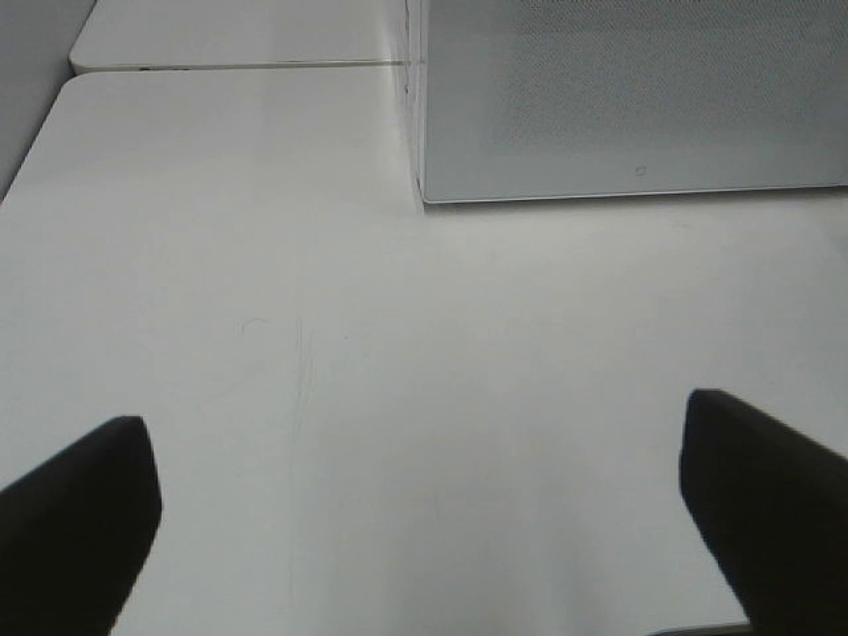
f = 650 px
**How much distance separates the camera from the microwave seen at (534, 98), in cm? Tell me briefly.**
About 47.2cm.

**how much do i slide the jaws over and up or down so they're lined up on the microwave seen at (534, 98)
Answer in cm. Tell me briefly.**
Jog 8.7cm to the right and 3.3cm up.

